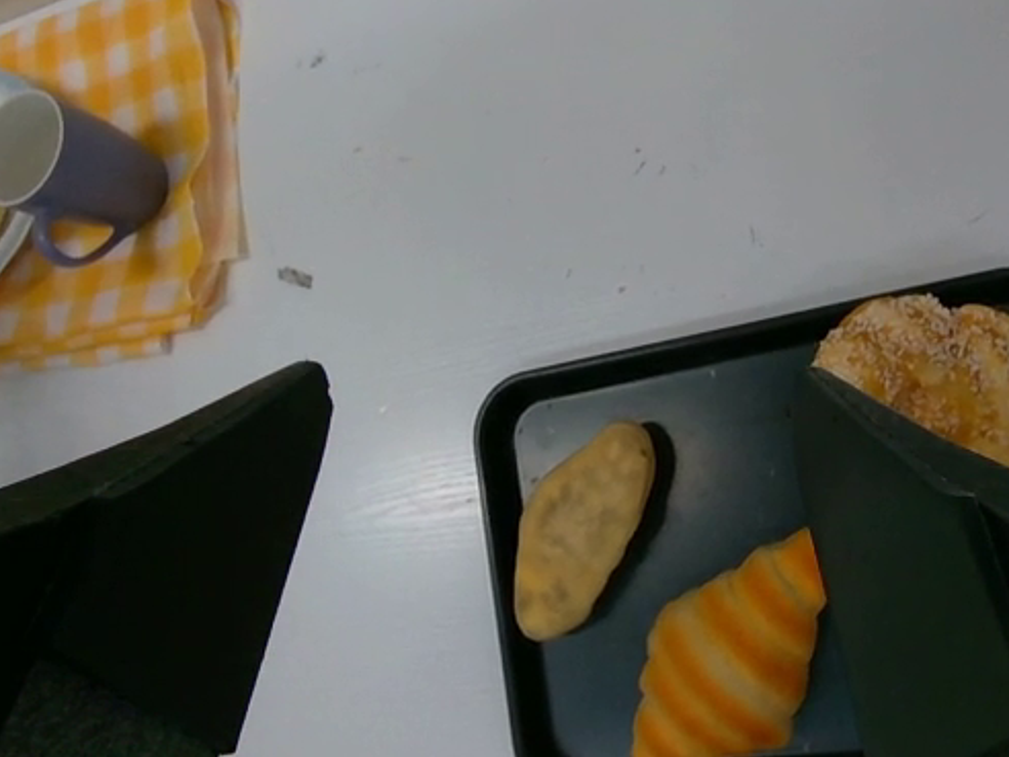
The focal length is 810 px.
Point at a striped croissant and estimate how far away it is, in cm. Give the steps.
Position in the image: (729, 649)
Edges: (649, 635), (807, 670)
Span in the image = sqrt((807 - 649)^2 + (670 - 635)^2) = 162 px
Actual span: about 8.1 cm
Depth = focal length * actual span / span in the image = 810 * 8.1 / 162 = 40.5 cm
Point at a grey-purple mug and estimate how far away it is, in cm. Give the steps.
Position in the image: (56, 163)
Edges: (26, 212), (110, 125)
Span in the image = sqrt((110 - 26)^2 + (212 - 125)^2) = 121 px
Actual span: about 8.2 cm
Depth = focal length * actual span / span in the image = 810 * 8.2 / 121 = 54.9 cm
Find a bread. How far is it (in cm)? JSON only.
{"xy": [966, 372], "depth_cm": 35.8}
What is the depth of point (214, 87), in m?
0.62
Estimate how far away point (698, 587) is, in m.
0.43
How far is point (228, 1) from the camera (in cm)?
64.7
